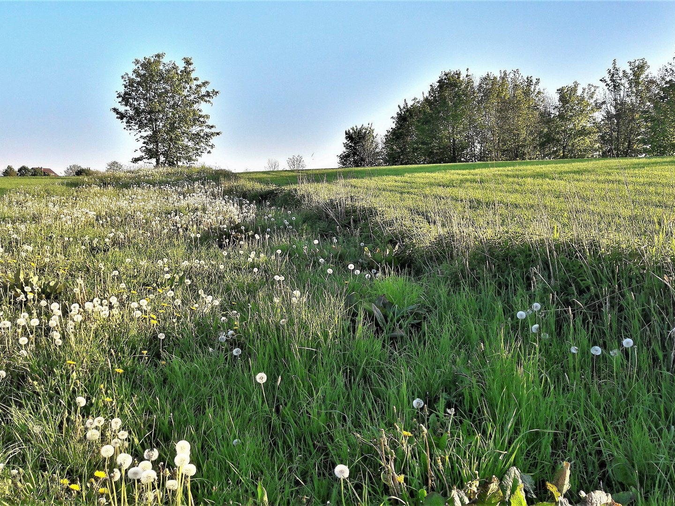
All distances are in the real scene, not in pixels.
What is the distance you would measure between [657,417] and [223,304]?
3583mm

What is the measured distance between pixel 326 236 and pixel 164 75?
40495mm

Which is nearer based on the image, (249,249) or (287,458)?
(287,458)

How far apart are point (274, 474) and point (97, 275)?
3951 millimetres

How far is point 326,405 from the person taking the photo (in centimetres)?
253

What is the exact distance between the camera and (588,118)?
45.6 metres

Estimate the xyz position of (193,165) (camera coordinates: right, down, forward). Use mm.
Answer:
(-11598, -7087, 32551)

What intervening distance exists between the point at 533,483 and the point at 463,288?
2560 millimetres

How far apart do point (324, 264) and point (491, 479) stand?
4.33 metres

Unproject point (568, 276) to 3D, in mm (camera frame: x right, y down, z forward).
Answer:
(2302, 235, 3916)

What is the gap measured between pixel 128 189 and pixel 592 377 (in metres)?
16.1

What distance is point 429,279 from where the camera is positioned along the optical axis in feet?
16.0

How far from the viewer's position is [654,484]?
194 cm

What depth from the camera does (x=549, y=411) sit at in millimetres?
2300

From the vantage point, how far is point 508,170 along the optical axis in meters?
17.5

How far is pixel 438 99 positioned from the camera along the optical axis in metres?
50.0

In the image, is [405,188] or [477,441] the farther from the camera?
[405,188]

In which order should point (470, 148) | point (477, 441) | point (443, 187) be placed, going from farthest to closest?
1. point (470, 148)
2. point (443, 187)
3. point (477, 441)

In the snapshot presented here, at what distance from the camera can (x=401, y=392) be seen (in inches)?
94.9

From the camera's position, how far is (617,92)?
4459 centimetres

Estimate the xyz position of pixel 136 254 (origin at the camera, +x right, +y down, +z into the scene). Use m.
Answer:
(-2.99, 0.02, 5.99)

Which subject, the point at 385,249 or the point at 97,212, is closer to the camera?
the point at 385,249

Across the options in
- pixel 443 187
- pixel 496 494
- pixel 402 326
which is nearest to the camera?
pixel 496 494
